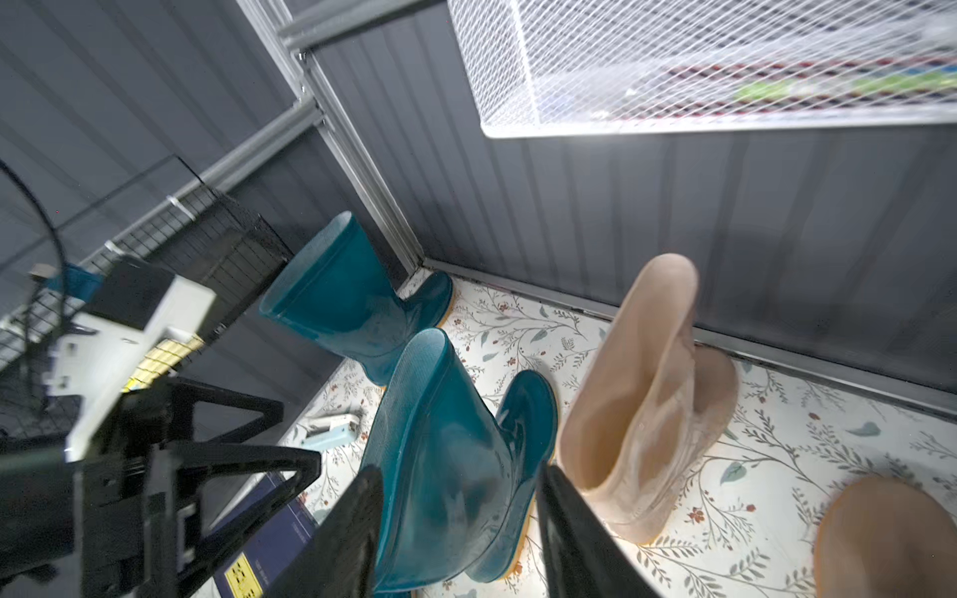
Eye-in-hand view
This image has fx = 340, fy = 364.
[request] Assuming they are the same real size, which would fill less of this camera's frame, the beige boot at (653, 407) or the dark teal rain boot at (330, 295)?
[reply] The dark teal rain boot.
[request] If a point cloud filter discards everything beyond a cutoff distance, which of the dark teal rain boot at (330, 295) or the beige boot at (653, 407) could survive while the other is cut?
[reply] The beige boot.
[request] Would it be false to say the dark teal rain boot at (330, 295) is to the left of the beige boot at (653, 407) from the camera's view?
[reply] No.
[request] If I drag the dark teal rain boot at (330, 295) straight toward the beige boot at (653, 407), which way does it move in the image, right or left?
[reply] Right.
